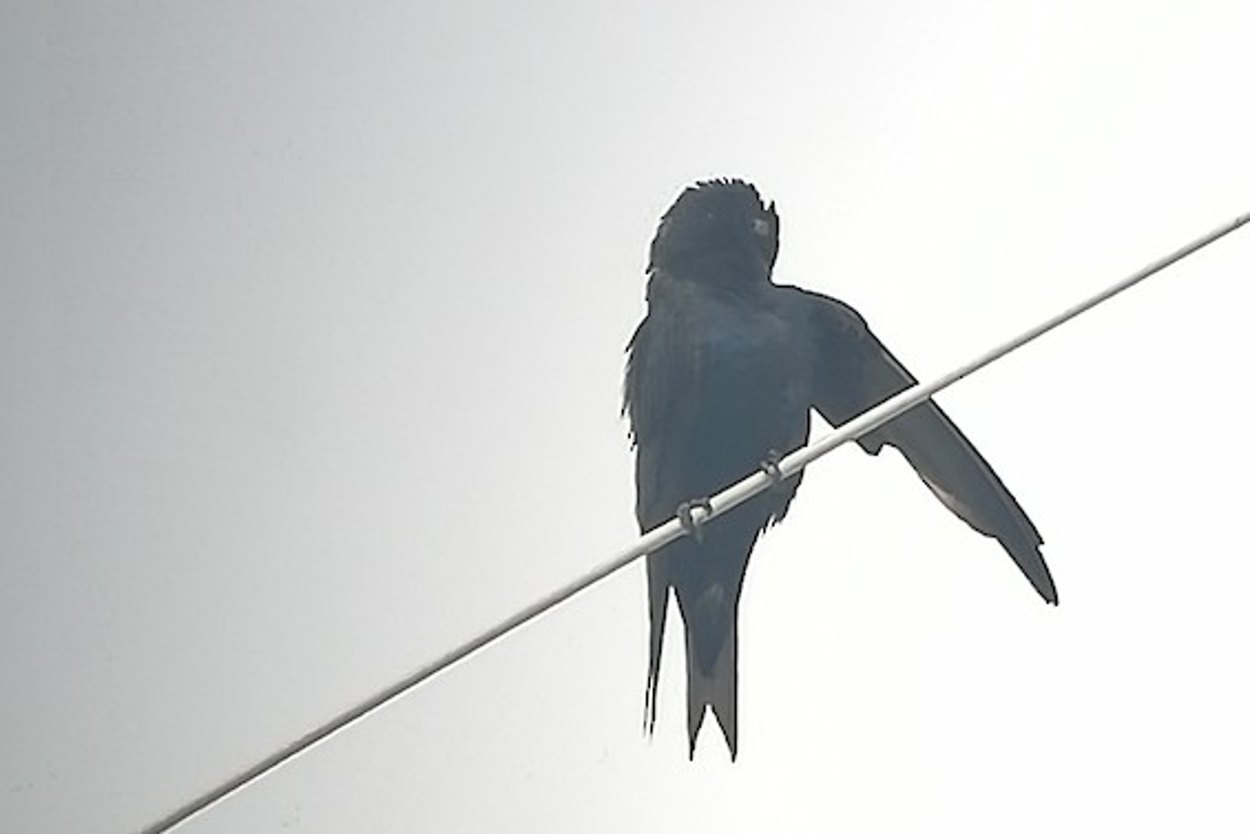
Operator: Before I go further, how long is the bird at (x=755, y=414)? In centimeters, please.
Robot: Looks like 18.0 centimeters.
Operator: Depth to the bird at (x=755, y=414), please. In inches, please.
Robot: Around 47.7 inches.
